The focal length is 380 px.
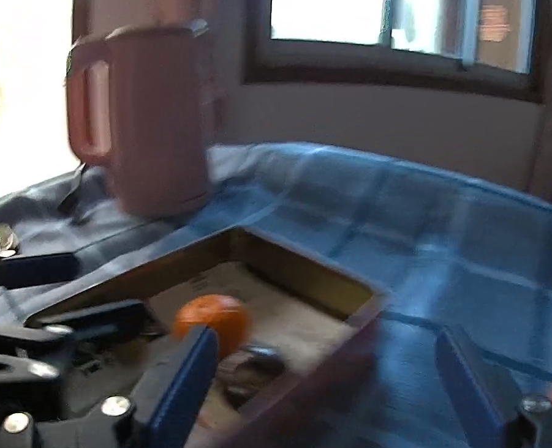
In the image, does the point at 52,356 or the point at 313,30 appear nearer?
the point at 52,356

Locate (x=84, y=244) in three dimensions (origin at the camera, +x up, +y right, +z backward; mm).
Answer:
(-21, -207, -367)

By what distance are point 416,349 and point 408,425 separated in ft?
0.21

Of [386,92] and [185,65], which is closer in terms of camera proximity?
[185,65]

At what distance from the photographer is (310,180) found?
452mm

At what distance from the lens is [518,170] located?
1960mm

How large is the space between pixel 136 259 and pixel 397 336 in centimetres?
24.8

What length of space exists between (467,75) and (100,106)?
1.72m

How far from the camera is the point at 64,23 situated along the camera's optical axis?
900mm

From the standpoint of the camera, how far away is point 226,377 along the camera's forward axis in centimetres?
19.4

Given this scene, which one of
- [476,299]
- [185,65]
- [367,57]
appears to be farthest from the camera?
[367,57]

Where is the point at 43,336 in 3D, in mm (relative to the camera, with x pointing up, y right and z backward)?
(-39, -84, -111)

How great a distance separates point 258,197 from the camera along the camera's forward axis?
460mm

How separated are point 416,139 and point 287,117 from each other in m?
0.64

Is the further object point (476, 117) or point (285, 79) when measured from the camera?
point (476, 117)

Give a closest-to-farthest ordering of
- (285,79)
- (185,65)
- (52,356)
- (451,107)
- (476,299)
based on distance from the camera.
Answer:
(52,356) < (476,299) < (185,65) < (285,79) < (451,107)

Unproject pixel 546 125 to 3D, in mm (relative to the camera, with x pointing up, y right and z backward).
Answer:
(641, 1667, -1837)

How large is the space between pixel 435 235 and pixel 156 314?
274mm

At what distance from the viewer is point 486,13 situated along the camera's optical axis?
1565 millimetres

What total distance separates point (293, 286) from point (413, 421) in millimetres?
144

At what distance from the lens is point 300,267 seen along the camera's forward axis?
28.2 cm

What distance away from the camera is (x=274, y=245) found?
29.4 centimetres

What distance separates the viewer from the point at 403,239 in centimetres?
36.4
